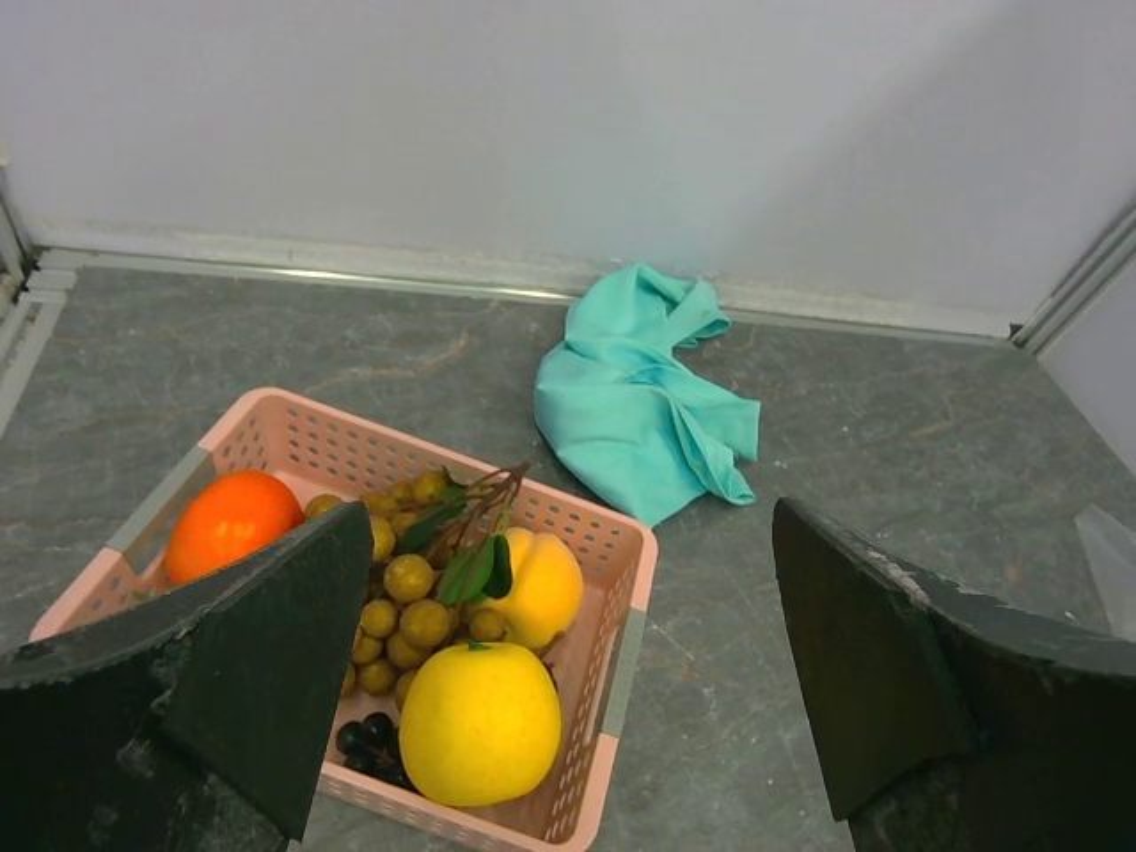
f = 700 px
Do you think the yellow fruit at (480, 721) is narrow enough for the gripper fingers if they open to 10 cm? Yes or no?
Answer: yes
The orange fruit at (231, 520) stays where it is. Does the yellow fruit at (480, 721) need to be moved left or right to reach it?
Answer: left
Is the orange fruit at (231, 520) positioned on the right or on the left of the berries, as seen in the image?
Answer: left
